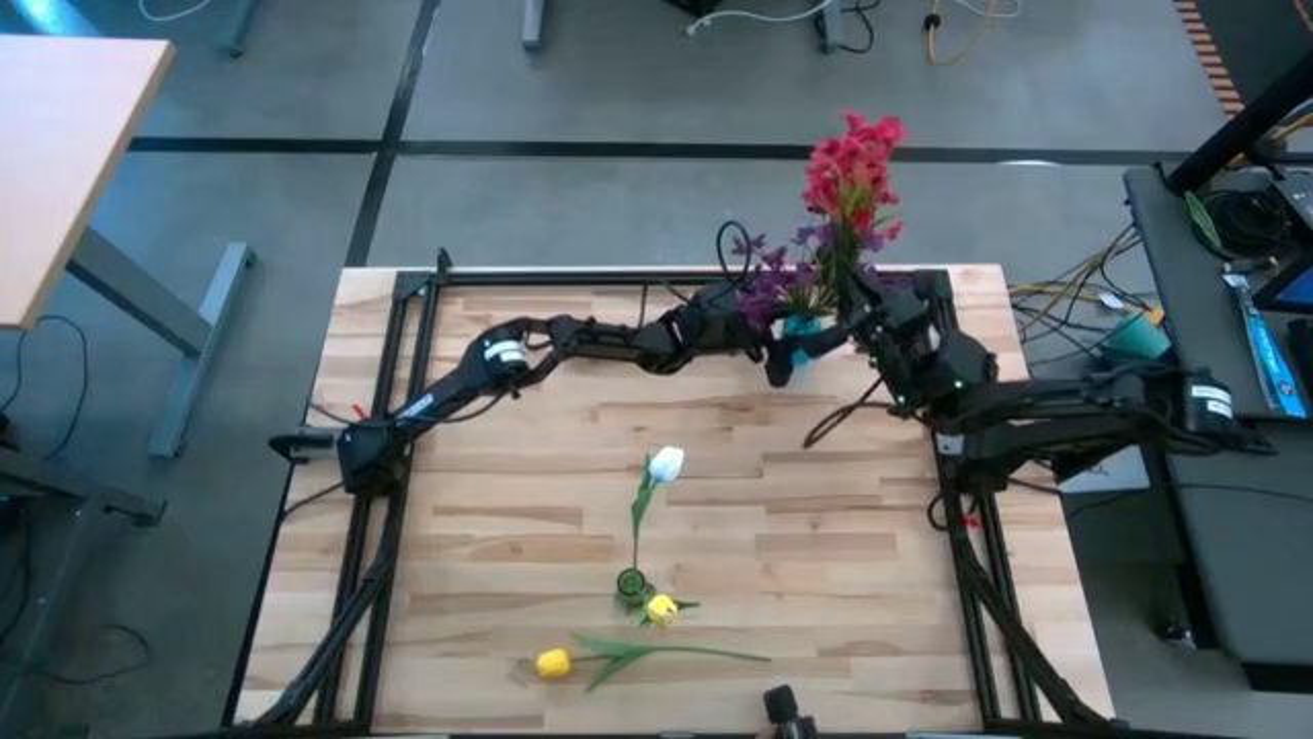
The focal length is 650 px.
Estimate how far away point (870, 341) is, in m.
0.82
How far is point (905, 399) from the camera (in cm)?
80.7
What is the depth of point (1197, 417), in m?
0.69
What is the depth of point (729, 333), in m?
0.99
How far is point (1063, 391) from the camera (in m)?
0.74
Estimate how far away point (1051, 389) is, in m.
0.75
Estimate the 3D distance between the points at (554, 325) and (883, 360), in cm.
41.9
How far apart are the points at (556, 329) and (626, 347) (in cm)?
11.0
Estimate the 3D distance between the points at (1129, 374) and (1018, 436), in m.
0.19
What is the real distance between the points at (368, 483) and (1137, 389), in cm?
97.1
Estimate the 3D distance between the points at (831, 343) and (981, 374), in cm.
16.7
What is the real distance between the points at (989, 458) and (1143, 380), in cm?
21.8
